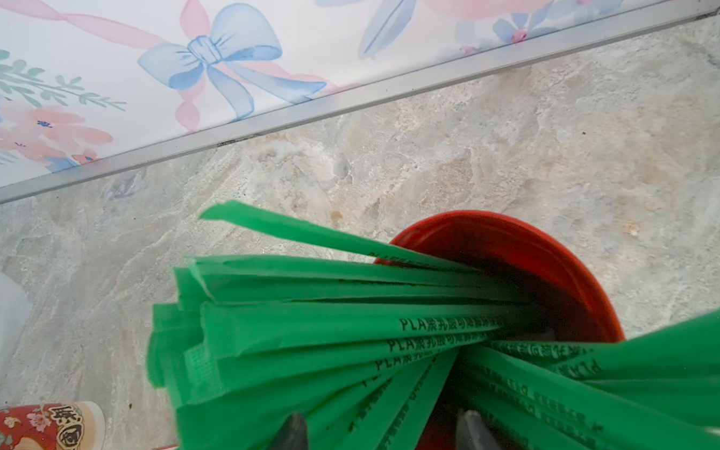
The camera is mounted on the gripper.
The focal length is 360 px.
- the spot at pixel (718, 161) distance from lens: 24.2cm
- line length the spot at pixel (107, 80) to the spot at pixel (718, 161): 54.4cm
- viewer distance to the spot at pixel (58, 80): 39.0cm
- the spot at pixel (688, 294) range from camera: 22.9cm
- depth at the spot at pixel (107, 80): 39.1cm
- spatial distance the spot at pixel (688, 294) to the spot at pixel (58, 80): 57.9cm
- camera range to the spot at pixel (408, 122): 35.3cm
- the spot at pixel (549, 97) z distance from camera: 30.1cm
